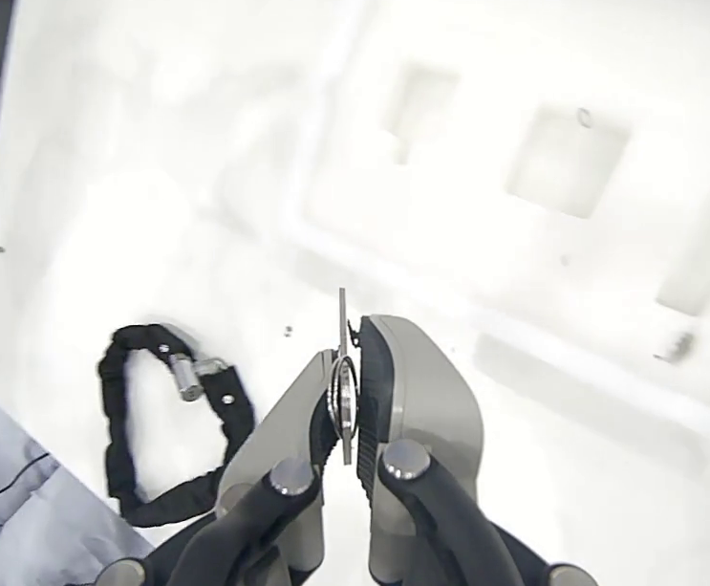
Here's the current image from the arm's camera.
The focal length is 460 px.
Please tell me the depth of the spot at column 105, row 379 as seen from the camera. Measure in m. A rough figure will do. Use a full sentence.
The range from the camera to the spot at column 105, row 379 is 0.44 metres.
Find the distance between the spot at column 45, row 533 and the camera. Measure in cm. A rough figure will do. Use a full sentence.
The depth of the spot at column 45, row 533 is 65 centimetres.
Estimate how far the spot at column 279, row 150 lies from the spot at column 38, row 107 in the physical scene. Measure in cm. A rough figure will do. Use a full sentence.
The direct distance between the spot at column 38, row 107 and the spot at column 279, row 150 works out to 33 centimetres.
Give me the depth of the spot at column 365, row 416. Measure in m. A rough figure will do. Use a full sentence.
The spot at column 365, row 416 is at a depth of 0.10 metres.
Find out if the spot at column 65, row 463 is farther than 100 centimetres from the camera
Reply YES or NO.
NO
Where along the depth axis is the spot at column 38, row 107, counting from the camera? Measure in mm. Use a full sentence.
The spot at column 38, row 107 is at a depth of 514 millimetres.
